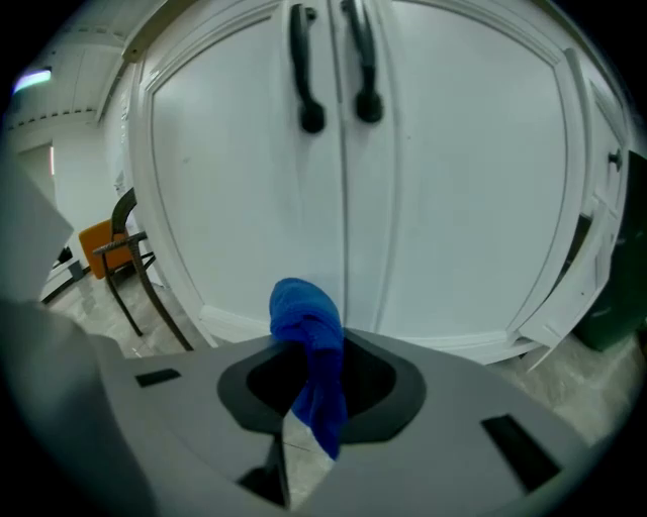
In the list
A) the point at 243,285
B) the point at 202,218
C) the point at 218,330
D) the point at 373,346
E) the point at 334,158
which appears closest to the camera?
the point at 373,346

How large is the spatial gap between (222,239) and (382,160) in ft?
0.56

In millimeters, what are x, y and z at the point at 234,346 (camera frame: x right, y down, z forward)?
(-49, 50, 69)

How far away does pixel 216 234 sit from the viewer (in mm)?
150

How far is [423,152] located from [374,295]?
0.416 ft

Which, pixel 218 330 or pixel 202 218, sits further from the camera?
pixel 218 330

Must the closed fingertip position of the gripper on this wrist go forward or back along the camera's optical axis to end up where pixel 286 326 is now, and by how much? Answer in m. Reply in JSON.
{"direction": "back", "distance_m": 0.025}

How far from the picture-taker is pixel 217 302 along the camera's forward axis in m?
0.22

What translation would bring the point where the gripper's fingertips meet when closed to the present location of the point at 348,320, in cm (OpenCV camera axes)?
(3.4, 2.3, 6.1)

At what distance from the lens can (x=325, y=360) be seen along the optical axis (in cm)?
8.1

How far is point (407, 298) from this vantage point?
0.14 m

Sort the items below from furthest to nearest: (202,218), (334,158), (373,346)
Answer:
(202,218)
(334,158)
(373,346)

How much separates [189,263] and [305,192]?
0.21 metres

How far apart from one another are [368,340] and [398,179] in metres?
0.11

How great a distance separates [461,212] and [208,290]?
12.77 inches

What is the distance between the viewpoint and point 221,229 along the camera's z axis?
0.14 metres

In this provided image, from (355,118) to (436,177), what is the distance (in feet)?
0.23

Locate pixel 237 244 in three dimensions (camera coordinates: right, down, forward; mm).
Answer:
(-94, -11, 150)

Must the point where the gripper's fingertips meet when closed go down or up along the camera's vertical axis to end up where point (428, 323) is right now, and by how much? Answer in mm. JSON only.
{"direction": "down", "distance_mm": 26}

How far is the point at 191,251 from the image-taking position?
0.572 ft

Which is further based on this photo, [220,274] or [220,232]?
[220,274]

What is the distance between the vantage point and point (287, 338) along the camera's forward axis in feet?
0.27

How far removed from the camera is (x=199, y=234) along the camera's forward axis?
156mm

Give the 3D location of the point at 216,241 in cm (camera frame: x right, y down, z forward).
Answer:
(-12.5, -1.6, 15.5)

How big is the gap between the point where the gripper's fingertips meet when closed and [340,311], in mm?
62

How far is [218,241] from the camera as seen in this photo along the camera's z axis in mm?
154

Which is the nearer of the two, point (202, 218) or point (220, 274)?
point (202, 218)
